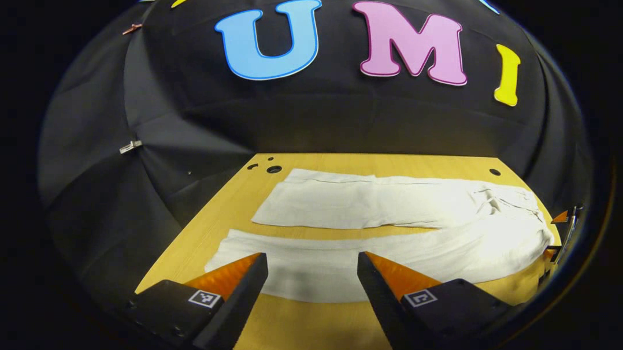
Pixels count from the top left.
I'd like the distance from the camera to the spot at pixel (261, 159). No need to be exact. Reply in plain English.
The distance between the lens and the spot at pixel (261, 159) is 681mm.
Find the depth of the spot at pixel (232, 92). No need to be exact. Reply in plain English.
In camera coordinates, the spot at pixel (232, 92) has a depth of 481mm.
distance from camera to the spot at pixel (349, 197)? No need to be exact. Reply in plain English.
In camera coordinates, the spot at pixel (349, 197) has a depth of 429mm.
